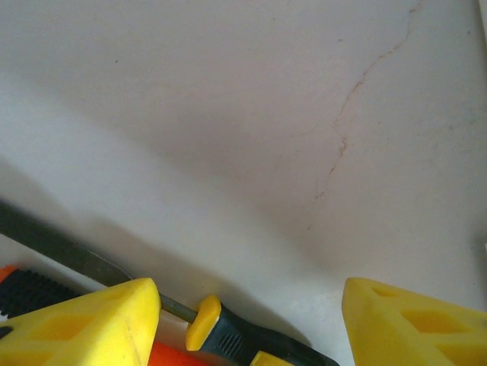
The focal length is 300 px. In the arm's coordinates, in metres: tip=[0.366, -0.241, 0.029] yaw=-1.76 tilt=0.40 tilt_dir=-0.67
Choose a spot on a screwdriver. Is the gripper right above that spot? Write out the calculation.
Screwdriver: at (217, 332)
Where the gripper would land: (243, 280)
Gap right in the image ≈ -0.010 m
Gap up in the image ≈ -0.015 m
Image right, in the arm's axes = (cos(yaw), sin(yaw)) = (cos(-1.76), sin(-1.76)) = (-0.188, -0.982)
Image up, in the arm's axes = (-sin(yaw), cos(yaw)) = (0.982, -0.188)
Move = gap right · image right + gap up · image up = -0.010 · (-0.188, -0.982) + (-0.015) · (0.982, -0.188) = (-0.013, 0.013) m
Goal = tip + move = (0.366, -0.241) + (-0.013, 0.013) = (0.353, -0.228) m
Length of the move = √((-0.013)² + 0.013²) = 0.018 m
Lined up (within 0.02 m)? 0.018 < 0.02, so yes
